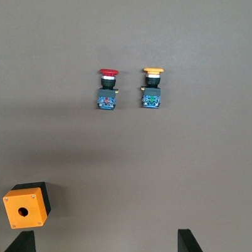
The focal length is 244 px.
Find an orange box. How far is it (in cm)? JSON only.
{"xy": [26, 206], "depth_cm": 50.9}
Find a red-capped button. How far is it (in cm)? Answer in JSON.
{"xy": [108, 90], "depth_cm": 47.5}
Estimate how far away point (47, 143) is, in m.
0.537
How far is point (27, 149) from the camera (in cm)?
54.1
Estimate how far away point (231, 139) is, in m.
0.529
